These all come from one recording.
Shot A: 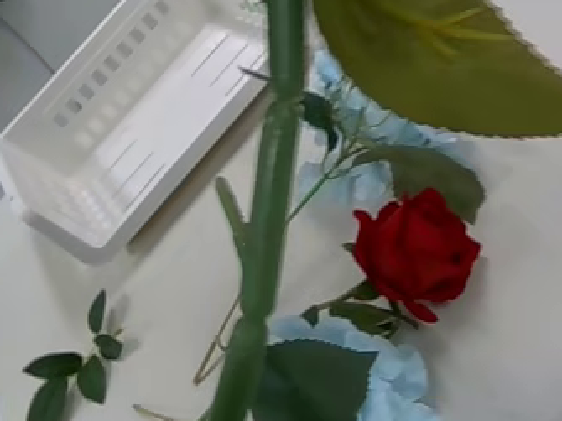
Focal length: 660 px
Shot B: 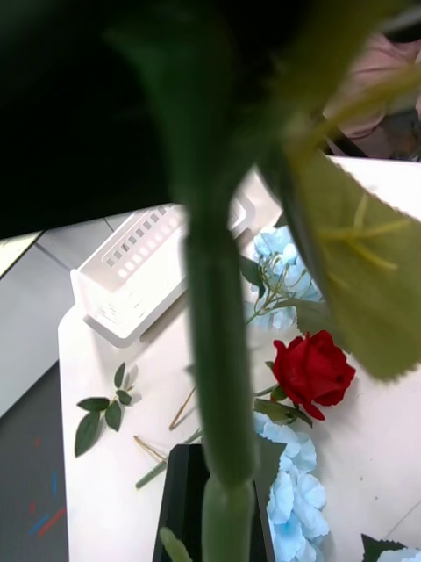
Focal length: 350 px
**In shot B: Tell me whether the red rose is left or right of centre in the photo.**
Right

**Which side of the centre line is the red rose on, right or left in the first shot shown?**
Right

